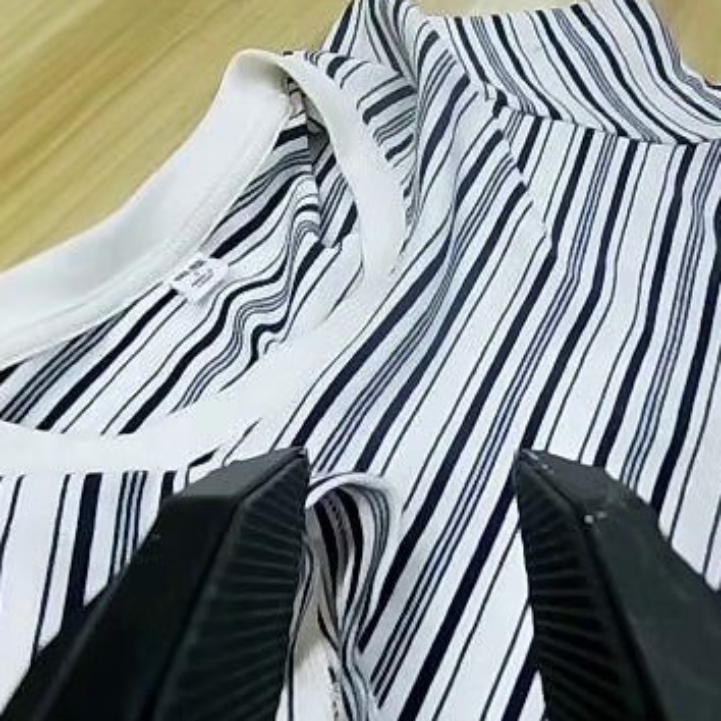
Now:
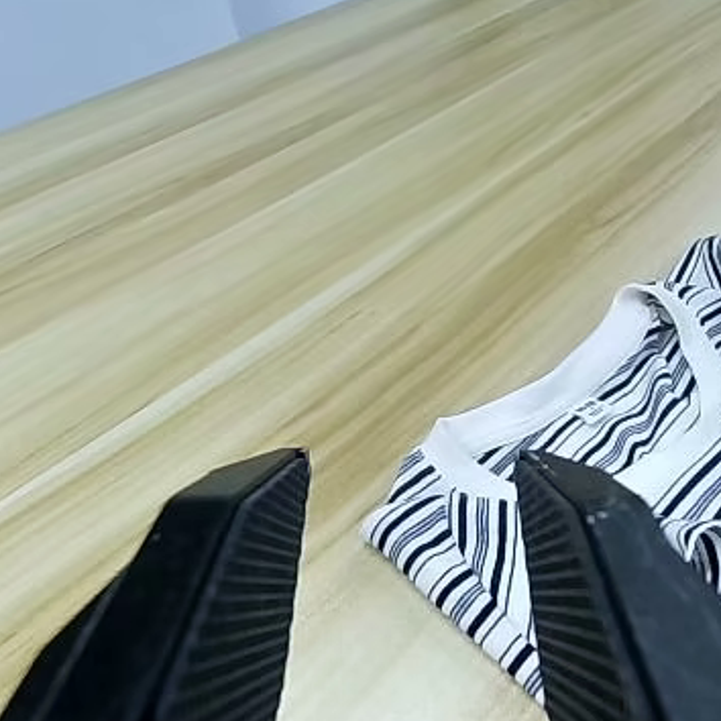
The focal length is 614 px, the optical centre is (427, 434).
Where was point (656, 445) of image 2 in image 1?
[292, 325]
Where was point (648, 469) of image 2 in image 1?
[279, 366]
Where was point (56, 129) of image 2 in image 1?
out of view
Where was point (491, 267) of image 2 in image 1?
[40, 35]
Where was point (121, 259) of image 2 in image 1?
out of view
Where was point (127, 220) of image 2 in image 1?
out of view
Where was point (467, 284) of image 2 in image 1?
out of view
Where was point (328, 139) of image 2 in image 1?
out of view
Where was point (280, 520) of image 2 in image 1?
on the gripper
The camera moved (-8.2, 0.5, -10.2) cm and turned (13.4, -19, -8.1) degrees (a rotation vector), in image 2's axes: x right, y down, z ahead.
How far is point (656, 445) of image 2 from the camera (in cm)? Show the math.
Same point in image 1: (292, 325)
Lens distortion: small
Without the rotation = (292, 325) rotated by (-13.4, 19, 8.1) degrees = (505, 468)
Disparity in x = 505 - 656 = -151 px
Pixels from centre = 505 - 427 = 78 px
Depth = (focal length * move right - pixels from centre * move ahead) / disparity = (614 * (-8.2) - 78 * (-10.2)) / (-151) = (-5034.8 - (-795.6)) / (-151) = -4239.2 / (-151) = 28.1 cm
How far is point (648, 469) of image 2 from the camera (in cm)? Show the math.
Same point in image 1: (279, 366)
Lens distortion: small
Without the rotation = (279, 366) rotated by (-13.4, 19, 8.1) degrees = (486, 506)
Disparity in x = 486 - 648 = -162 px
Pixels from centre = 486 - 427 = 59 px
Depth = (focal length * move right - pixels from centre * move ahead) / disparity = (614 * (-8.2) - 59 * (-10.2)) / (-162) = (-5034.8 - (-601.8)) / (-162) = -4433 / (-162) = 27.4 cm
